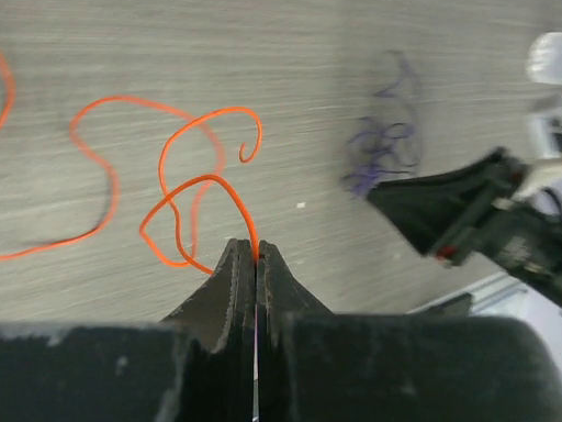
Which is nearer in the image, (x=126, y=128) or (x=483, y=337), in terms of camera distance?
(x=483, y=337)

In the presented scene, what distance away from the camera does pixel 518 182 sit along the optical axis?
1.099 feet

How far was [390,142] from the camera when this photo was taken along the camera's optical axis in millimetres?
459

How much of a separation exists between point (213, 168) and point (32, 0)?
0.163 m

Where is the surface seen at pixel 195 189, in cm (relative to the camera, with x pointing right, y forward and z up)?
(-6.7, 33.9, 1.7)

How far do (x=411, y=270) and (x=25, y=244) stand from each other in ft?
1.477

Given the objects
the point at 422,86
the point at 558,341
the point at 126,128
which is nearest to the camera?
the point at 126,128

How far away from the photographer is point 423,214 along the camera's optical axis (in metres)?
0.386

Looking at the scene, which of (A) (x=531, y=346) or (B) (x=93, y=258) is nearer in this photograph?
(A) (x=531, y=346)

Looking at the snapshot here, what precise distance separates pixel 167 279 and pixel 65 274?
0.080 m

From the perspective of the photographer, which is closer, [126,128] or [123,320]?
[126,128]

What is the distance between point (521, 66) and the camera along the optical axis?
568 mm

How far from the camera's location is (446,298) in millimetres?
649

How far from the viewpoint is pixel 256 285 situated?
0.103m

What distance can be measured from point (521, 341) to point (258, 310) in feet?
0.189

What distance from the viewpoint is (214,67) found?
0.313 metres

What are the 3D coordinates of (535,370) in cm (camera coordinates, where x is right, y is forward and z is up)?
(1.9, 3.4, -1.2)

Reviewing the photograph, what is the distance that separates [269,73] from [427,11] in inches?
7.84

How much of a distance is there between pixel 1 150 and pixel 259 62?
191 millimetres

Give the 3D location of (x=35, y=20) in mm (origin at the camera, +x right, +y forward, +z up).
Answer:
(-142, 238, 110)

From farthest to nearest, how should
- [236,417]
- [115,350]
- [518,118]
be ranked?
[518,118], [236,417], [115,350]

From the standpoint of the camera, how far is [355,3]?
0.371m

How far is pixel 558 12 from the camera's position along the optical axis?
57.9 cm
